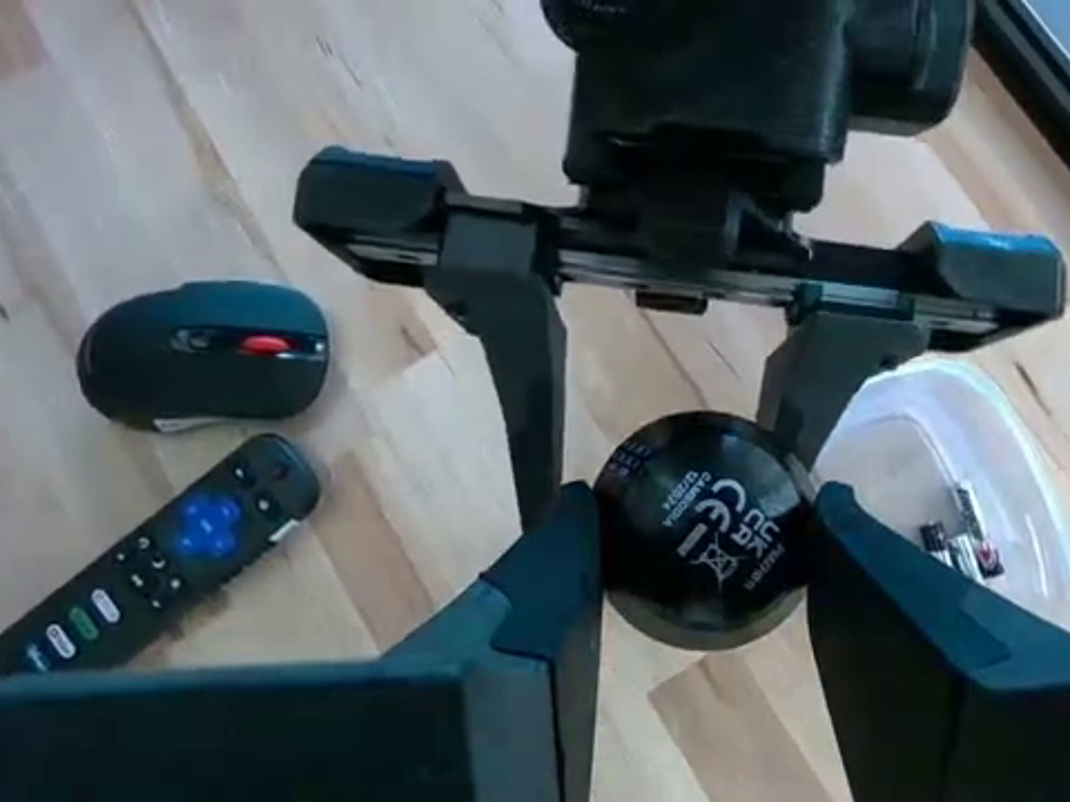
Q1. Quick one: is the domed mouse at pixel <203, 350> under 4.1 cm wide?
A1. No

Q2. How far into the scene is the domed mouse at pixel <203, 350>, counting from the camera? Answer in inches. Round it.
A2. It's about 11 in away.

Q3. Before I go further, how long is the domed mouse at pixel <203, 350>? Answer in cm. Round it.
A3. Around 9 cm long.

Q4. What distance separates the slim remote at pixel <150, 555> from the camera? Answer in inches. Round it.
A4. About 11 in from the camera.

